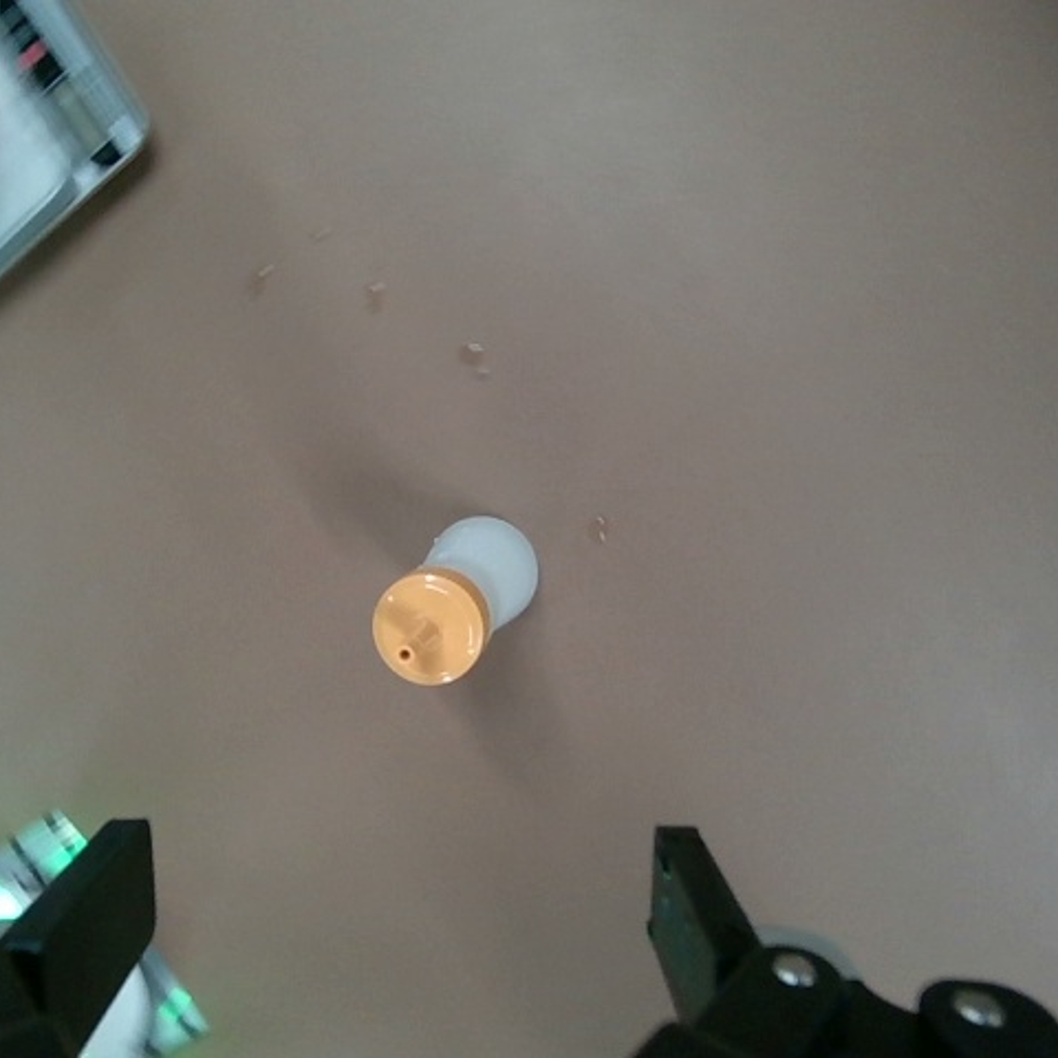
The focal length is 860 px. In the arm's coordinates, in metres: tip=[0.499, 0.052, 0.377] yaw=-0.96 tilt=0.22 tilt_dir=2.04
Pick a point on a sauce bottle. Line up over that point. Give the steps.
Sauce bottle: at (450, 607)
Where the gripper would land: (573, 574)
Error right in the picture ≈ -0.043 m
Error up in the picture ≈ 0.007 m, ignoring height (the point only appears below the landing spot because of the viewpoint)
Picture right, in the arm's axes = (cos(yaw), sin(yaw)) = (cos(-0.96), sin(-0.96)) = (0.574, -0.819)
Picture up, in the arm's axes = (-sin(yaw), cos(yaw)) = (0.819, 0.574)
Move = error right × picture right + error up × picture up = -0.043 × (0.574, -0.819) + 0.007 × (0.819, 0.574) = (-0.019, 0.039) m
Target = tip + move = (0.499, 0.052) + (-0.019, 0.039) = (0.480, 0.091) m
Length of the move = √((-0.019)² + 0.039²) = 0.043 m
Lined up to begin with (within 0.02 m)? 0.043 ≥ 0.02, so no
